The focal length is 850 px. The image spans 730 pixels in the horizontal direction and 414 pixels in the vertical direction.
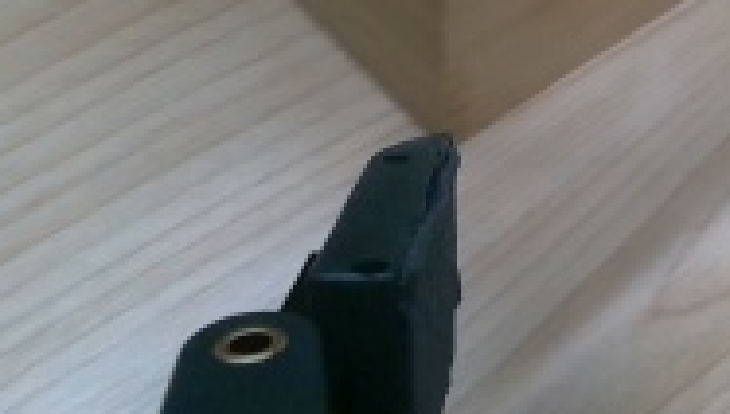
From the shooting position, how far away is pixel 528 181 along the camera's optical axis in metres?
0.152

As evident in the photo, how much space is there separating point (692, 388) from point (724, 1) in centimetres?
9.0

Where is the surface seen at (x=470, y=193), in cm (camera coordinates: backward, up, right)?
(-15.1, 0.3, 1.9)

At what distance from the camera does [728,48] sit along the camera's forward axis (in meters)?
0.166

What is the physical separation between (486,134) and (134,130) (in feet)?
0.210

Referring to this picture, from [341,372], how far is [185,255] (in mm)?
79

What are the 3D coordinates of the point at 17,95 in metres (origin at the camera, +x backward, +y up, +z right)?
(-0.170, 0.021, -0.063)

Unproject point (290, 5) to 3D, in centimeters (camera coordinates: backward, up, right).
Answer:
(-17.9, 4.2, -1.5)

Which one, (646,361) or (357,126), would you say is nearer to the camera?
(646,361)

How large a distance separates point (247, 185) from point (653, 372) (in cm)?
7.7

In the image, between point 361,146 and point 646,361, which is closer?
point 646,361

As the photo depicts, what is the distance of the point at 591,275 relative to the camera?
0.463 feet

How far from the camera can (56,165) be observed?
0.161m

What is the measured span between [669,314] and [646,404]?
0.016 m

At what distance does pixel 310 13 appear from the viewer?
175mm

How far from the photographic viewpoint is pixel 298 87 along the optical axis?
16.7cm

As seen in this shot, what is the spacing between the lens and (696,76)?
0.534ft

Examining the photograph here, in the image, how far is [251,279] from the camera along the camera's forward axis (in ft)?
0.479

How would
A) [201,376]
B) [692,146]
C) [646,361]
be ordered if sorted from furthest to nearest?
[692,146] > [646,361] > [201,376]

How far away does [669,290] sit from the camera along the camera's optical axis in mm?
138

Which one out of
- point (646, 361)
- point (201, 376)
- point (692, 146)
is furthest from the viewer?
point (692, 146)

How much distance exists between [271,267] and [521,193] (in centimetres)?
4.5
